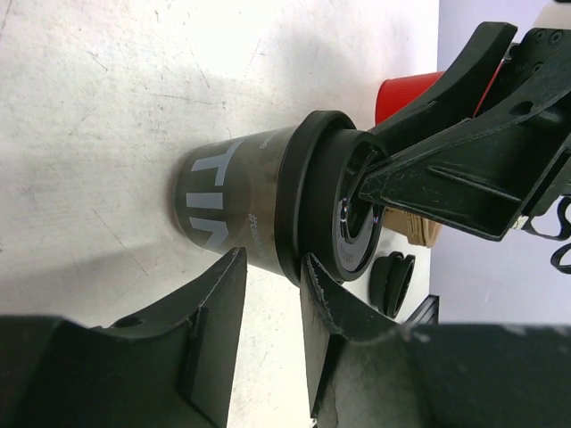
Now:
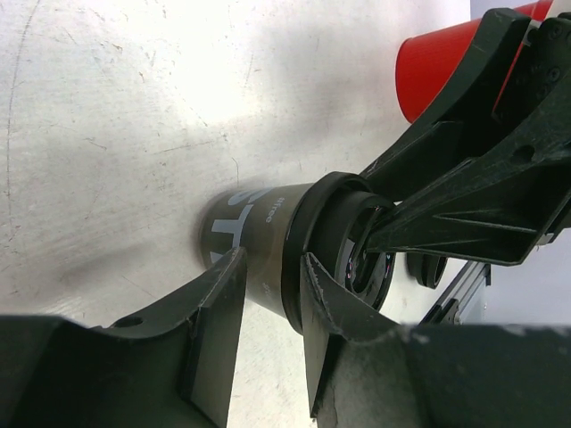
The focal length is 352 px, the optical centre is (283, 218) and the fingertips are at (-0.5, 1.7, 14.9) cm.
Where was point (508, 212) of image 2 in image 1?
[496, 179]
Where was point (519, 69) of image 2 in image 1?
[504, 71]
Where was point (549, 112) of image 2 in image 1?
[544, 76]
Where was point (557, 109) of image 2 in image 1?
[552, 72]
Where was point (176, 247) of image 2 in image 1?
[157, 198]
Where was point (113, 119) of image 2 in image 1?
[121, 44]
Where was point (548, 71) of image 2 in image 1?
[531, 67]
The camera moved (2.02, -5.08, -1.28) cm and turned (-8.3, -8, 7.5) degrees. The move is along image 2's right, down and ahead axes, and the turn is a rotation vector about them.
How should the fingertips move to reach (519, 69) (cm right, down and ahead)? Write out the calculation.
Same point in image 1: (504, 71)
Lens distortion: small
Without the rotation = (504, 71) rotated by (8.3, 8, -7.5) degrees = (574, -52)
Disparity in y = -52 - 69 = -121 px
Pixels from centre = -52 - 218 = -270 px
Depth = (focal length * move down - pixels from centre * move ahead) / disparity = (352 * (-5.08) - (-270) * (-1.28)) / (-121) = (-1788.16 - 345.6) / (-121) = -2133.76 / (-121) = 17.6 cm
Right of the camera ~ 12.0 cm
Down from the camera ~ -7.6 cm
From the fingertips = (right, down, depth) - fingertips = (12.0, -7.6, 17.6) - (-0.5, 1.7, 14.9) = (12.5, -9.3, 2.7) cm
Would closing now pinch that exact spot? no
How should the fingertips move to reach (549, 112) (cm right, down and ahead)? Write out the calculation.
Same point in image 1: (544, 76)
Lens distortion: small
Without the rotation = (544, 76) rotated by (8.3, 8, -7.5) degrees = (628, -57)
Disparity in y = -57 - 112 = -169 px
Pixels from centre = -57 - 218 = -275 px
Depth = (focal length * move down - pixels from centre * move ahead) / disparity = (352 * (-5.08) - (-275) * (-1.28)) / (-169) = (-1788.16 - 352) / (-169) = -2140.16 / (-169) = 12.7 cm
Right of the camera = (x - centre x) * depth / focal length = (549 - 283) * 12.7 / 352 = 9.6 cm
Down from the camera = (y - centre y) * depth / focal length = (112 - 218) * 12.7 / 352 = -3.8 cm
From the fingertips = (right, down, depth) - fingertips = (9.6, -3.8, 12.7) - (-0.5, 1.7, 14.9) = (10.1, -5.5, -2.2) cm
Would closing now pinch that exact spot? no
